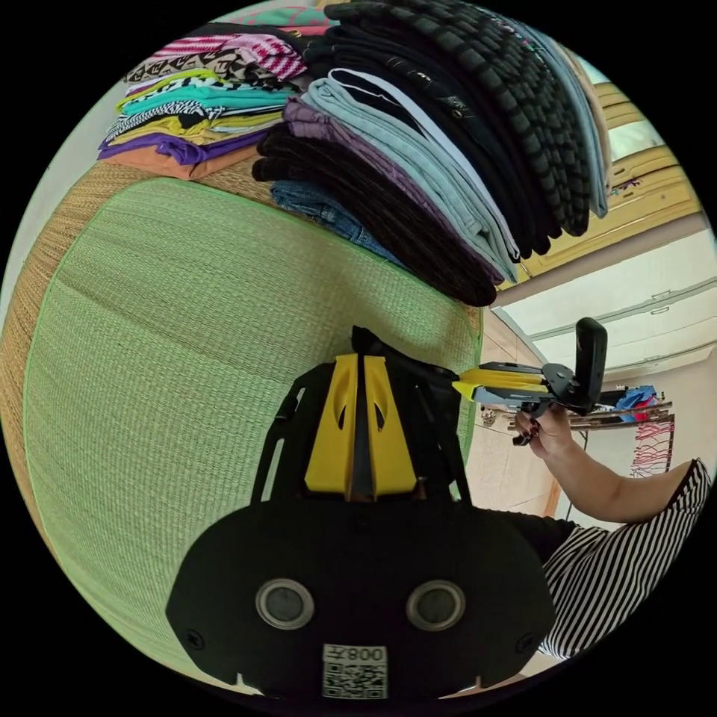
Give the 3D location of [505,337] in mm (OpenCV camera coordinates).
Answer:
(1186, -237, 1517)

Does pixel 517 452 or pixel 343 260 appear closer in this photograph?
pixel 343 260

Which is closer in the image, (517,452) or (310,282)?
(310,282)

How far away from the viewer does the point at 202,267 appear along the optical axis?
6.87 inches

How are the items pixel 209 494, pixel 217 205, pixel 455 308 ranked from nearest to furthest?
pixel 209 494
pixel 217 205
pixel 455 308

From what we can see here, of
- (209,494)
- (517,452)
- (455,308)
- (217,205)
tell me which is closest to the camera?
(209,494)

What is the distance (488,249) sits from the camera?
0.251 metres

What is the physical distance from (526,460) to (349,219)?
236.0cm

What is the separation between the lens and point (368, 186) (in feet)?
0.610

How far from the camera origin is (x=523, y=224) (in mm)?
190

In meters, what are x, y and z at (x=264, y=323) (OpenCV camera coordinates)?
(-0.100, -0.043, 0.199)

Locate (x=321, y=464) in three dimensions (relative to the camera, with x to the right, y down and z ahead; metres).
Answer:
(-0.014, 0.034, 0.068)

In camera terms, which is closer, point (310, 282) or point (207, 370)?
point (207, 370)

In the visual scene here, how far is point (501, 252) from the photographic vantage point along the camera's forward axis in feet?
0.793

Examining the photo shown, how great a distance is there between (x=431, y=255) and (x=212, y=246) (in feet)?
0.897

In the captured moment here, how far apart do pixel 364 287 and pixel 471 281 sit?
0.166m

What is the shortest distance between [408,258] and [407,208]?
6.9cm

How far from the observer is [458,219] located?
0.220 m

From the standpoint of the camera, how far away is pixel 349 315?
24.3cm

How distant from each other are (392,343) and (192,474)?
0.266 meters

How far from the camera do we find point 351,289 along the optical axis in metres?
0.250

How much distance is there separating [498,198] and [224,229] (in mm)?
331

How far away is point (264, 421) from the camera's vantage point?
0.185 meters
